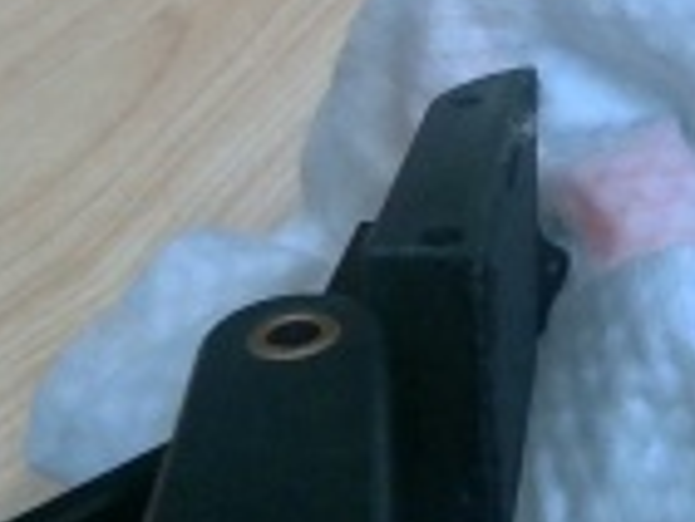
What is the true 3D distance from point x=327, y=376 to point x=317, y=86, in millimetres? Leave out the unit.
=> 163
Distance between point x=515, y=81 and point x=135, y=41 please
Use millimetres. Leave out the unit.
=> 149
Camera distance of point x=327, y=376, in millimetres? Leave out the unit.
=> 70
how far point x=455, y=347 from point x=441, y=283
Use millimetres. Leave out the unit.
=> 5
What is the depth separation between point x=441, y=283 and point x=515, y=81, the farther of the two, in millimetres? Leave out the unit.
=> 26
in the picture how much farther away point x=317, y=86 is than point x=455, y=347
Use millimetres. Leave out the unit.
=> 151
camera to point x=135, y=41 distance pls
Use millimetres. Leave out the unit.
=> 235
